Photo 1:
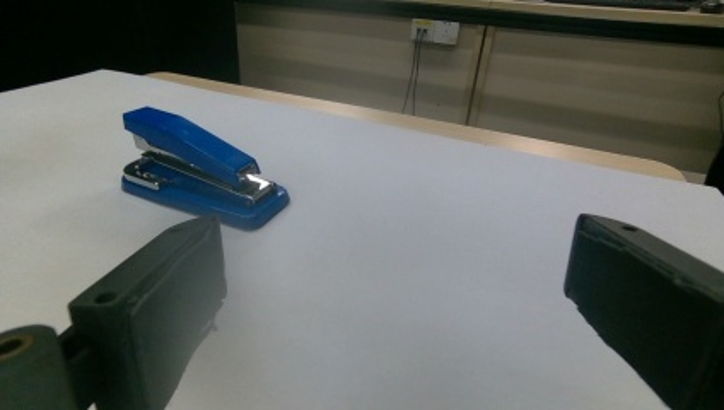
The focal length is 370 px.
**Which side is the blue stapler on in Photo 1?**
left

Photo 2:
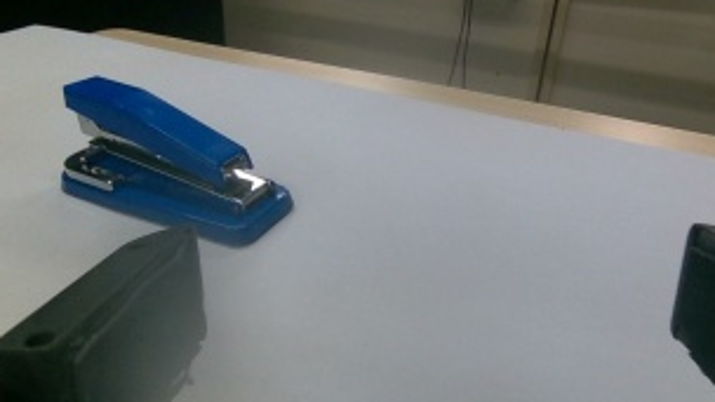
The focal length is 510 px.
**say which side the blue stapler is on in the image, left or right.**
left

